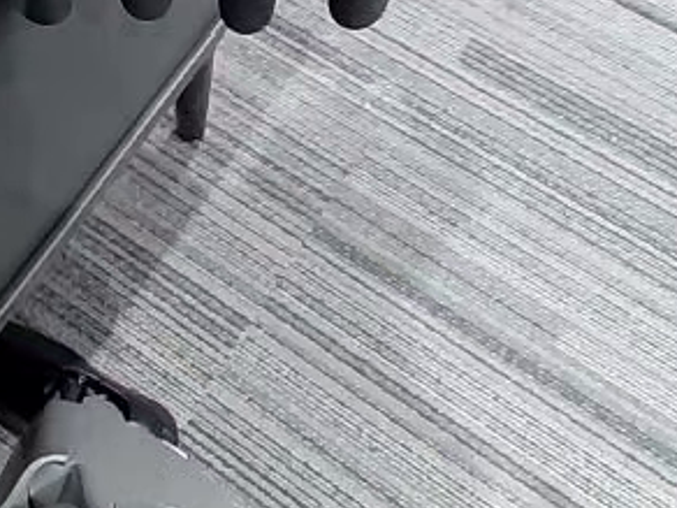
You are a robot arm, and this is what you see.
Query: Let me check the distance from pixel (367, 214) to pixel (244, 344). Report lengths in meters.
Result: 0.144 meters or so.
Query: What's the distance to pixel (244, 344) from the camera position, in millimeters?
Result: About 561 millimeters.
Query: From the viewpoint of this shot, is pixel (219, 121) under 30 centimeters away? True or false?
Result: false
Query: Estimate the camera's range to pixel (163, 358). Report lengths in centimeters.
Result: Roughly 54.8 centimeters.
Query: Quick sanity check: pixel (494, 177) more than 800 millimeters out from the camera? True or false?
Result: false
